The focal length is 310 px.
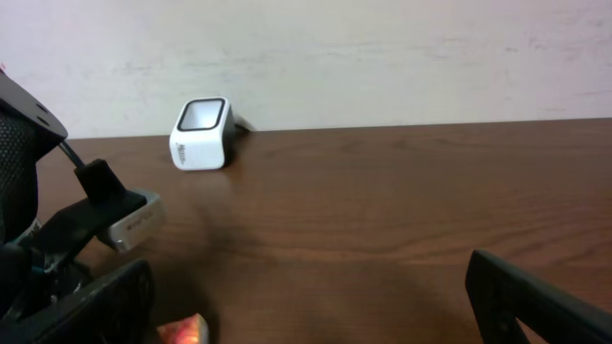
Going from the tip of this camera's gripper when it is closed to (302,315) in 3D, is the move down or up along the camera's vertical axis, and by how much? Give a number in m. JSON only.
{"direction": "down", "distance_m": 0.089}

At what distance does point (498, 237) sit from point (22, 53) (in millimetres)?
857

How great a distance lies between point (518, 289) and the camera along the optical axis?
7.3cm

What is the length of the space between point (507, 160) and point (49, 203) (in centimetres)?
68.0

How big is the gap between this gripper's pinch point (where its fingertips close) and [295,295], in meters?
0.204

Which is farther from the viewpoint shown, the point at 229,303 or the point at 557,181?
the point at 557,181

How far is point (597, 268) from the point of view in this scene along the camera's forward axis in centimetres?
27.4

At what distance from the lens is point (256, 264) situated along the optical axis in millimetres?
319

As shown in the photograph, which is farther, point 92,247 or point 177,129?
point 177,129

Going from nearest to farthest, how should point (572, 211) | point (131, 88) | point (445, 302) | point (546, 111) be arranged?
point (445, 302), point (572, 211), point (546, 111), point (131, 88)

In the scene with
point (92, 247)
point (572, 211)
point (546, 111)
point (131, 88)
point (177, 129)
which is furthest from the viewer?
point (131, 88)

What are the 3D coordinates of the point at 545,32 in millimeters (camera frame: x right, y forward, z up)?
(380, 482, 216)

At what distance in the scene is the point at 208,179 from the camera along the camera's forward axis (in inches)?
18.86

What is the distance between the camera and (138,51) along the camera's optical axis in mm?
573

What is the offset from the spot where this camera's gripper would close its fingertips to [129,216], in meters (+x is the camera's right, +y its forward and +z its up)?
(-0.119, 0.117, 0.003)

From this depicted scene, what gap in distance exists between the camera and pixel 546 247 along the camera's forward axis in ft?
0.981

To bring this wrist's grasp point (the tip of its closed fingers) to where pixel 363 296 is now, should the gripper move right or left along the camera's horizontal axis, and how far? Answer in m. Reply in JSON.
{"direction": "right", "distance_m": 0.054}

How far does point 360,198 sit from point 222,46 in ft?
1.212

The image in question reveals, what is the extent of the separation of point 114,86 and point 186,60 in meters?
0.171

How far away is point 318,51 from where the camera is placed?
1.752ft

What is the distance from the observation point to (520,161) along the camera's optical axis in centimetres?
43.5

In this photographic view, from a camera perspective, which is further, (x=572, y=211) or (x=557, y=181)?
(x=557, y=181)

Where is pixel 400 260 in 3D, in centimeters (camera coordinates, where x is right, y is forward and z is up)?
(9.5, 30.4, -8.8)

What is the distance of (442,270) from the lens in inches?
11.39

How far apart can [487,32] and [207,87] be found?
490 millimetres

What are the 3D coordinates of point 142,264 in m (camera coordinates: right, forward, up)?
(-0.047, 0.091, -0.028)

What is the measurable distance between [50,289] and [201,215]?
0.730 ft
